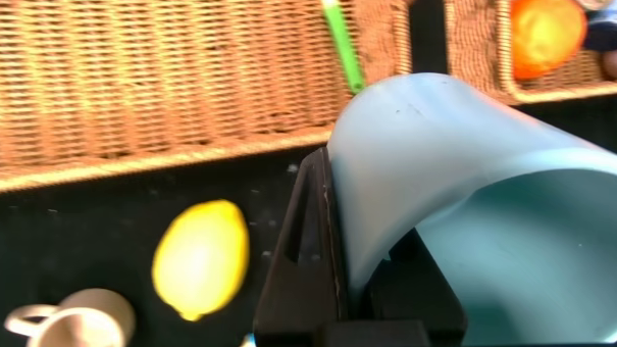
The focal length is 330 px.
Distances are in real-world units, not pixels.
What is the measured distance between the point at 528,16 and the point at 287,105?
21.6 cm

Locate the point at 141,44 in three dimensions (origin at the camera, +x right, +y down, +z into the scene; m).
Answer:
(-0.129, -0.100, 0.252)

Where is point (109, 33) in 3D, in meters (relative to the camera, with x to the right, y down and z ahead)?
(-0.150, -0.106, 0.245)

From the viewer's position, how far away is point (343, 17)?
28.3cm

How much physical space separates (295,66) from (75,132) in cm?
17.9

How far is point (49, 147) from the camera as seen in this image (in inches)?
9.52

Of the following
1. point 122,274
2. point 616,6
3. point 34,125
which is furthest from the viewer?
point 616,6

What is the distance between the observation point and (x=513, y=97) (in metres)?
0.281

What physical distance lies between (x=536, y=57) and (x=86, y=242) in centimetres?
40.1

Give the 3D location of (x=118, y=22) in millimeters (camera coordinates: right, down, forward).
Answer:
(-143, -114, 246)

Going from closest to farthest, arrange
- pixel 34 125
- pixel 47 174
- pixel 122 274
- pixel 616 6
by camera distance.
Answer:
pixel 47 174, pixel 34 125, pixel 122 274, pixel 616 6

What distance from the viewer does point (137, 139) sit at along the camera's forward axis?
25.7cm

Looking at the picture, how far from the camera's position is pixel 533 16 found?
270mm

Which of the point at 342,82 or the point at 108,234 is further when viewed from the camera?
the point at 342,82

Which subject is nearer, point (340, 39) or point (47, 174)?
point (47, 174)

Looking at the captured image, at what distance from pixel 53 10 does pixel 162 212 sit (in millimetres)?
167

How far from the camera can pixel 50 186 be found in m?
0.249

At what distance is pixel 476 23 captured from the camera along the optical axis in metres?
0.287

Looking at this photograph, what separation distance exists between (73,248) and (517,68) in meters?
0.402

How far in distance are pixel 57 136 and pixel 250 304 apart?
205mm

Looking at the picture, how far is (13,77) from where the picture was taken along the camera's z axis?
0.764 feet

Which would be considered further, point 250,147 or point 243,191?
point 243,191

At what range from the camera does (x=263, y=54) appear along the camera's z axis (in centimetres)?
27.7
